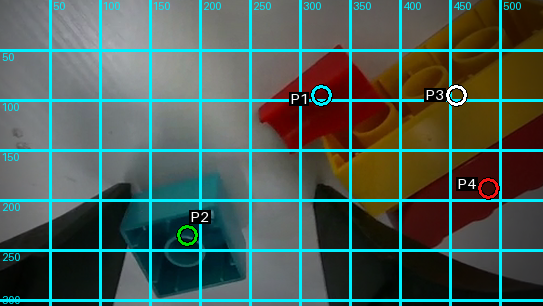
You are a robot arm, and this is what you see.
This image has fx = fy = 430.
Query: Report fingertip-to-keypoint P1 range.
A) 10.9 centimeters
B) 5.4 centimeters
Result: B
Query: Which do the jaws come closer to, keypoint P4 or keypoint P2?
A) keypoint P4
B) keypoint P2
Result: B
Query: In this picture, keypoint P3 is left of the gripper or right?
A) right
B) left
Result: A
